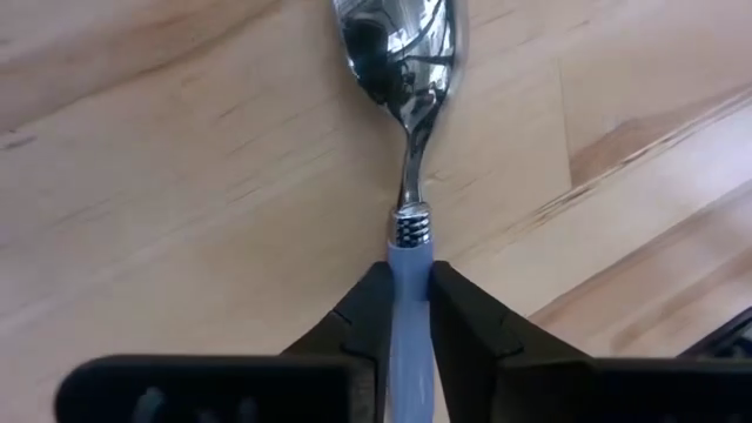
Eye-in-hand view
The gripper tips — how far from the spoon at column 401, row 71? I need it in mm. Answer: 60 mm.
